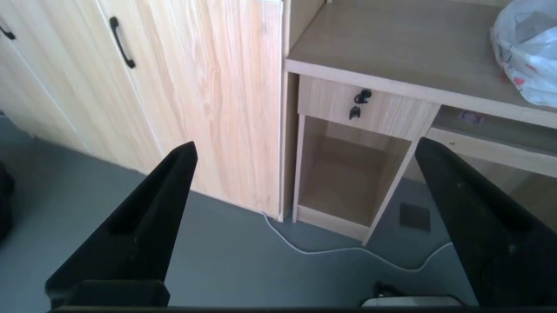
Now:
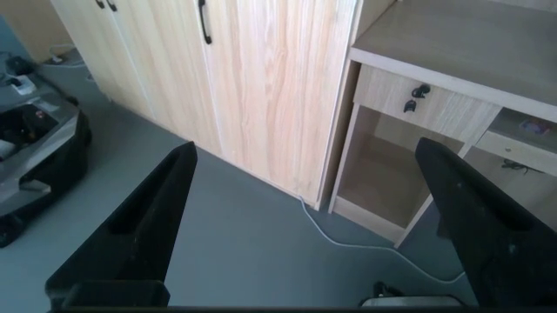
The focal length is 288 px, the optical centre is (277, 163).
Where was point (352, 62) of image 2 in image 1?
[290, 73]
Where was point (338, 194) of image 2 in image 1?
[300, 203]
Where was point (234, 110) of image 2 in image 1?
[175, 134]
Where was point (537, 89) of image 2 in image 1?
[469, 83]
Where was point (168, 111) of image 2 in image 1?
[103, 142]
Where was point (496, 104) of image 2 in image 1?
[435, 103]
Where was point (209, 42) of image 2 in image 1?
[132, 65]
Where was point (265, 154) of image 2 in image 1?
[217, 174]
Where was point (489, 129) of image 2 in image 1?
[432, 126]
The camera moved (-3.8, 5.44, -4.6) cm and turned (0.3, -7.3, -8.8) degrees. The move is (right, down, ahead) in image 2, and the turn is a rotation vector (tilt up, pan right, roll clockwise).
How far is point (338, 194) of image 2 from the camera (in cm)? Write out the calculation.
In image 1: (300, 203)
Lens distortion: small
With the camera's turn undone = (300, 203) rotated by (-0.3, 7.3, 8.8) degrees = (331, 211)
Shift in y = 211 - 194 = 17 px
Pixels from centre = 211 - 163 = 48 px
Depth = (focal length × move down - pixels from centre × move ahead) / shift = (288 × 5.44 - 48 × (-4.6)) / 17 = (1566.72 - (-220.8)) / 17 = 1787.52 / 17 = 105.1 cm
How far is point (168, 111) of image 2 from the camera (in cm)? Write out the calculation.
In image 1: (103, 142)
Lens distortion: small
With the camera's turn undone = (103, 142) rotated by (-0.3, 7.3, 8.8) degrees = (154, 123)
Shift in x = 154 - 168 = -14 px
Pixels from centre = 154 - 277 = -123 px
Depth = (focal length × move right - pixels from centre × move ahead) / shift = (288 × (-3.8) - (-123) × (-4.6)) / (-14) = (-1094.4 - 565.8) / (-14) = -1660.2 / (-14) = 118.6 cm
